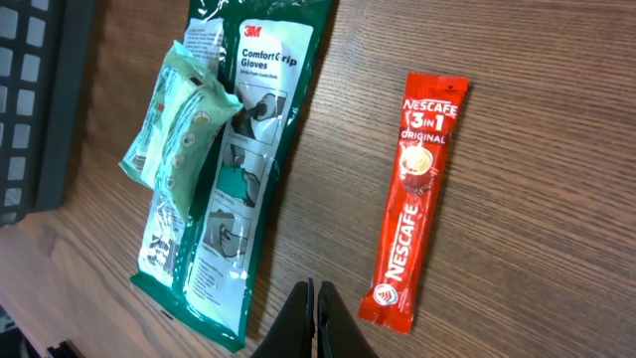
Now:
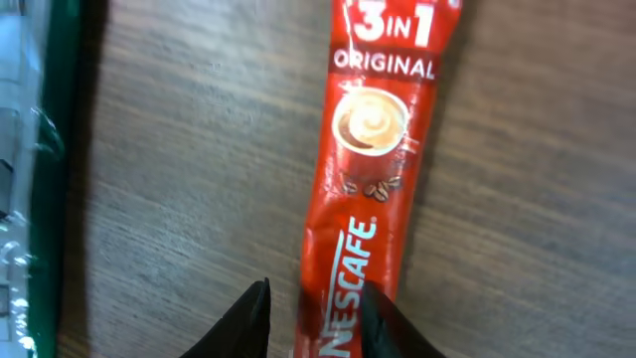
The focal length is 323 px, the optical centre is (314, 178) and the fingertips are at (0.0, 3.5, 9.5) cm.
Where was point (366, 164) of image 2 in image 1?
[413, 178]
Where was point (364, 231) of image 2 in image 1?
[412, 210]
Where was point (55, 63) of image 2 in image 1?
[285, 136]
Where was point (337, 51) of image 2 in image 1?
[402, 131]
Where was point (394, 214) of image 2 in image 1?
[426, 203]
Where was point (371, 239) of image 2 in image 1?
[415, 214]
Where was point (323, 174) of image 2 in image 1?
[394, 183]
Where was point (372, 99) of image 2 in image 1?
[417, 151]
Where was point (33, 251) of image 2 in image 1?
[258, 222]
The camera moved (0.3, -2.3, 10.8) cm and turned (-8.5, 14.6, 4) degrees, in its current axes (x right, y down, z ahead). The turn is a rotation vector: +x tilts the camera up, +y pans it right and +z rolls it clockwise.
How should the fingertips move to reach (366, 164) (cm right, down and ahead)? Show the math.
Match in image 1: (413, 178)
Lens distortion: too large to triangulate
Depth ≈ 8.0 cm
Right of the camera = (x − centre x) × depth ÷ focal length = (366 − 314) × 8.0 ÷ 323 = 1.3 cm
Down from the camera = (y − centre y) × depth ÷ focal length = (164 − 178) × 8.0 ÷ 323 = -0.3 cm
Offset = (right, down, depth) − fingertips = (1.3, -0.3, 8.0) − (0.0, 3.5, 9.5) = (1.3, -3.8, -1.5) cm
Would closing now pinch that exact spot? no
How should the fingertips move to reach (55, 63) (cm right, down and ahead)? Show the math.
Match in image 1: (285, 136)
Lens distortion: small
Corrected for the turn = (285, 136) rotated by (8.5, -14.6, -4) degrees = (191, 87)
Shift in x = 191 − 55 = 136 px
Pixels from centre = 191 − 314 = -123 px
Depth = (focal length × move right − pixels from centre × move ahead) ÷ shift = (323 × 0.3 − (-123) × 10.8) ÷ 136 = (96.9 − (-1328.4)) ÷ 136 = 1425.3 ÷ 136 = 10.5 cm
Right of the camera = (x − centre x) × depth ÷ focal length = (55 − 314) × 10.5 ÷ 323 = -8.4 cm
Down from the camera = (y − centre y) × depth ÷ focal length = (63 − 178) × 10.5 ÷ 323 = -3.7 cm
Offset = (right, down, depth) − fingertips = (-8.4, -3.7, 10.5) − (0.0, 3.5, 9.5) = (-8.4, -7.2, 1.0) cm
Would closing now pinch that exact spot? no
